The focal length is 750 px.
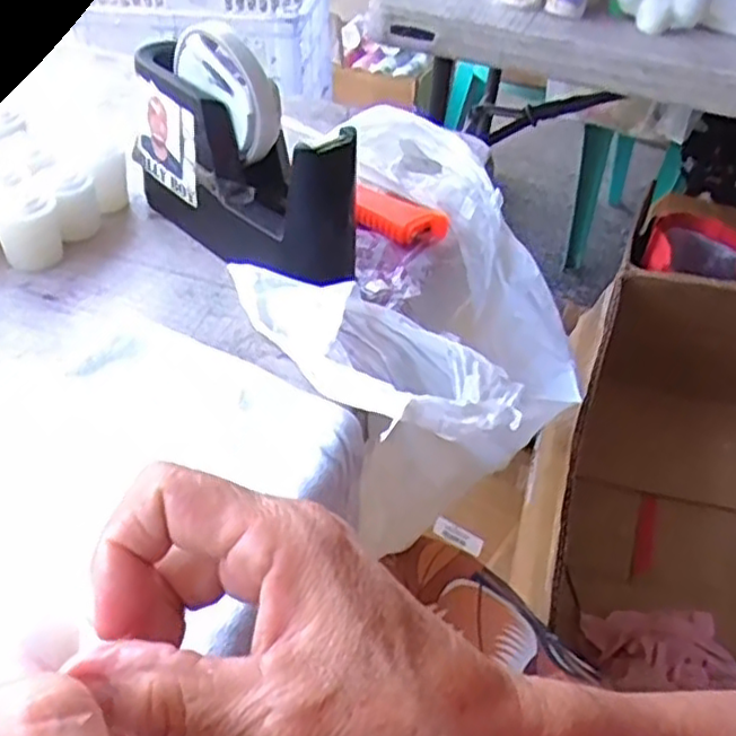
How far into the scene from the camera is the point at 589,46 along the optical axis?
917 mm

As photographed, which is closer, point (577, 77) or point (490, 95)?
point (577, 77)

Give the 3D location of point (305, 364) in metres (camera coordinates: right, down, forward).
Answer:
(-0.035, -0.002, 0.423)

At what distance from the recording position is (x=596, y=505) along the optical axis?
883mm

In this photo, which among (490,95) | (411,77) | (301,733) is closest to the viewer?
(301,733)

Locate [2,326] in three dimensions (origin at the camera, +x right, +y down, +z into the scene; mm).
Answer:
(-214, -24, 442)

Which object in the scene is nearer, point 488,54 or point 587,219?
point 488,54

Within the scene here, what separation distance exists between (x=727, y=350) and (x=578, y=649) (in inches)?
13.98

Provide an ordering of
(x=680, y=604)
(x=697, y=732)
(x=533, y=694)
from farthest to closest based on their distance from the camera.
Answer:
(x=680, y=604) > (x=697, y=732) > (x=533, y=694)

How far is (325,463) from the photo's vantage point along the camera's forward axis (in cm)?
38.9

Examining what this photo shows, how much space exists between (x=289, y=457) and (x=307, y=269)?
0.136 m

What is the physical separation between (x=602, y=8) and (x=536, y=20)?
0.414 ft

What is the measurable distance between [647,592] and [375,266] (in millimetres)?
571

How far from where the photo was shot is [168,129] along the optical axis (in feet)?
1.604

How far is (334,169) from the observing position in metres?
0.438

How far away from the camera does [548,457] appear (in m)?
0.710

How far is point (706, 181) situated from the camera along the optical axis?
1.639 metres

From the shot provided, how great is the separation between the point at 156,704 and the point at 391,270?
1.232 feet

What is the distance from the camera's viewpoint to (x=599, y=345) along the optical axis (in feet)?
1.927

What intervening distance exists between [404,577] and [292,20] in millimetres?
688

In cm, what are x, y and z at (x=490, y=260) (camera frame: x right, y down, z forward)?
(8.9, -7.8, 54.9)

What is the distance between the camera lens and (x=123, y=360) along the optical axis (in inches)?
16.38

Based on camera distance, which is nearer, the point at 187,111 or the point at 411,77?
the point at 187,111
